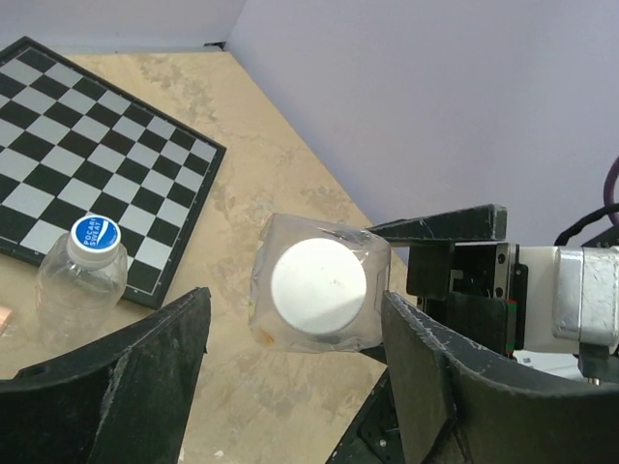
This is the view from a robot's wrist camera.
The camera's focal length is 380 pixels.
Prompt: To get the small bottle near [82, 271] sharp after focusing on the white cap near [319, 285], would the focus have to move farther out?
Response: Yes.

Prompt: A tool is carried from the white cap near [319, 285] straight over to the small bottle near [82, 271]. Does it head left or right in the picture?
Response: Left.

Prompt: If I poke the right side of the small bottle near [82, 271], as seen in the image, does it move closer to the white cap near [319, 285]?
Response: No.

Prompt: Does `assert z(the white cap near [319, 285]) <= z(the small bottle near [82, 271])` pass, with z the distance along the camera's optical axis?
Response: Yes.

